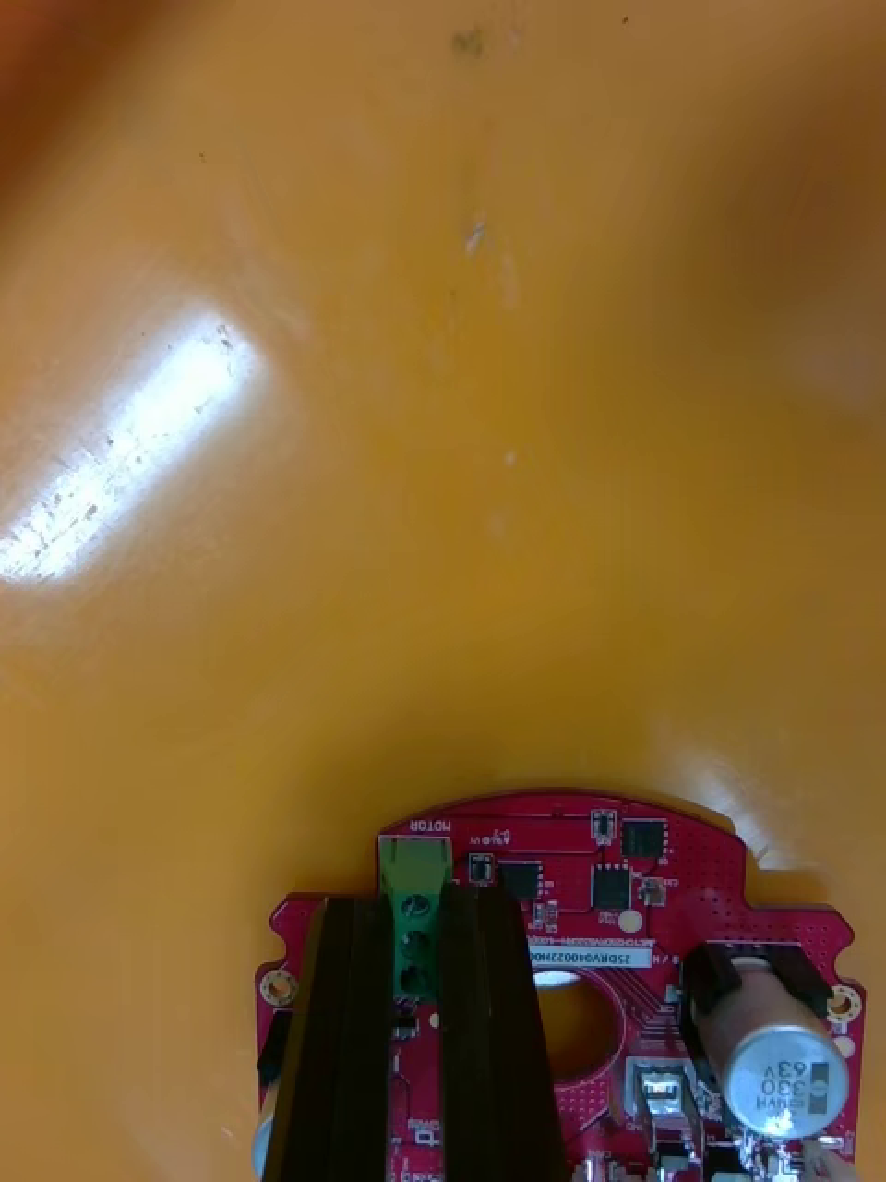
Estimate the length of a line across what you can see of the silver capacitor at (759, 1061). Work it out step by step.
True span ≈ 1.5 cm
Edge pixels: (722, 1093), (812, 1016)
Apparent span = sqrt((812 - 722)^2 + (1093 - 1016)^2) = 118 px
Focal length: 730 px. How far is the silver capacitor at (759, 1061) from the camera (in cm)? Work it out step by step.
Depth = focal length * true span / apparent span = 730 * 1.5 / 118 = 9.3 cm
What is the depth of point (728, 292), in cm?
8.6
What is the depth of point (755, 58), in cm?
7.9
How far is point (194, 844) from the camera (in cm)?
11.0
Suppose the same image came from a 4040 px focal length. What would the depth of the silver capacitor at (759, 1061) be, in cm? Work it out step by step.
Depth = focal length * true span / apparent span = 4040 * 1.5 / 118 = 51.4 cm
